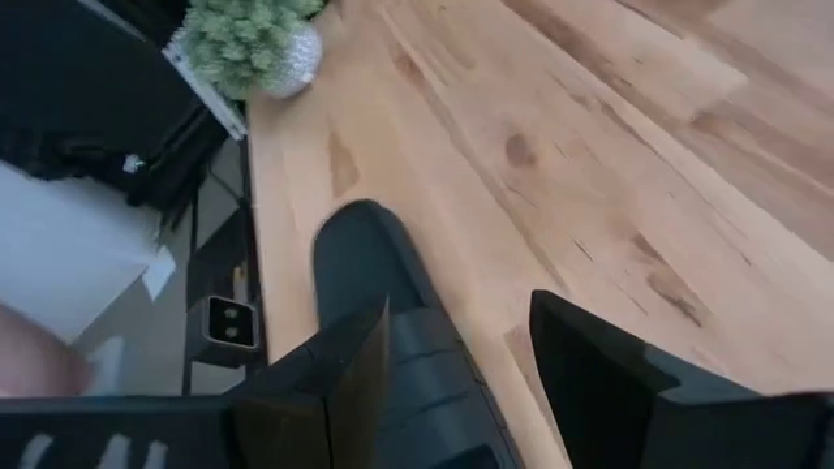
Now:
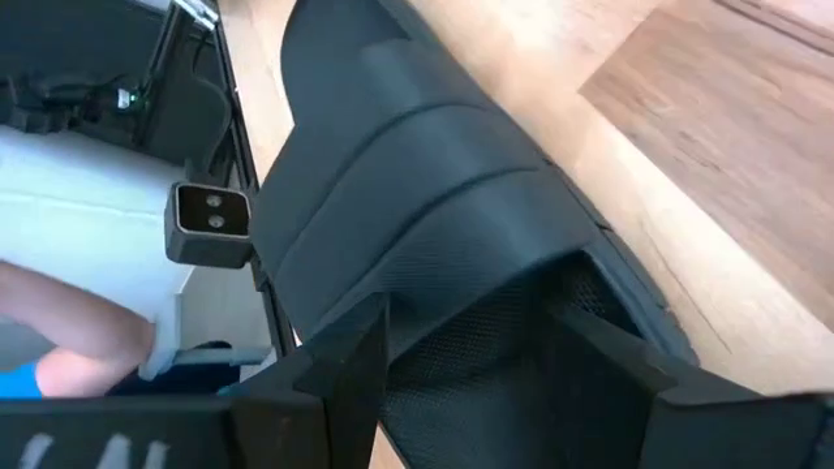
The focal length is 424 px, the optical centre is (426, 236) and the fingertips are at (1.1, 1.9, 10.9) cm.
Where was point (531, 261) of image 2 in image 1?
[455, 452]
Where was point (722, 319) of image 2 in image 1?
out of view
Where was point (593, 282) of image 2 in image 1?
[493, 461]
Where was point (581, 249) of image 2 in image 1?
[486, 444]
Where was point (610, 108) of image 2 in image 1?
[517, 354]
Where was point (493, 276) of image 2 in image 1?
[433, 460]
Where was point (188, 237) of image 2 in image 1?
[210, 344]
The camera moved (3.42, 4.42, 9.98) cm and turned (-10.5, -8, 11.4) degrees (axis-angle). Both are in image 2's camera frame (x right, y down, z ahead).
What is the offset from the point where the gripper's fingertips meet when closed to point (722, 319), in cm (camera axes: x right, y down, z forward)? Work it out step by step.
In image 1: out of view, so can't triangulate
Depth ≈ 9.5 cm
Right of the camera = (x − centre x) × depth / focal length = (722 − 426) × 9.5 / 424 = 6.6 cm
Down from the camera = (y − centre y) × depth / focal length = (319 − 236) × 9.5 / 424 = 1.9 cm
Offset = (right, down, depth) − fingertips = (6.6, 1.9, 9.5) − (1.1, 1.9, 10.9) = (5.5, 0.0, -1.4) cm
Would closing now pinch that exact spot? no
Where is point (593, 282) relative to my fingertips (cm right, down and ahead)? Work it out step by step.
In image 1: (493, 461)
Lens distortion: small
Corrected for the turn = (493, 461) rotated by (10.5, 8, -11.4) degrees = (583, 354)
Shift in y = 354 − 282 = 72 px
Pixels from centre = 354 − 236 = 118 px
Depth = (focal length × move down − pixels from centre × move ahead) / shift = (424 × 4.42 − 118 × 9.98) / 72 = (1874.08 − 1177.64) / 72 = 696.44 / 72 = 9.7 cm
Right of the camera = (x − centre x) × depth / focal length = (593 − 426) × 9.7 / 424 = 3.8 cm
Down from the camera = (y − centre y) × depth / focal length = (282 − 236) × 9.7 / 424 = 1.1 cm
Offset = (right, down, depth) − fingertips = (3.8, 1.1, 9.7) − (1.1, 1.9, 10.9) = (2.7, -0.8, -1.2) cm
Would closing now pinch that exact spot? maybe
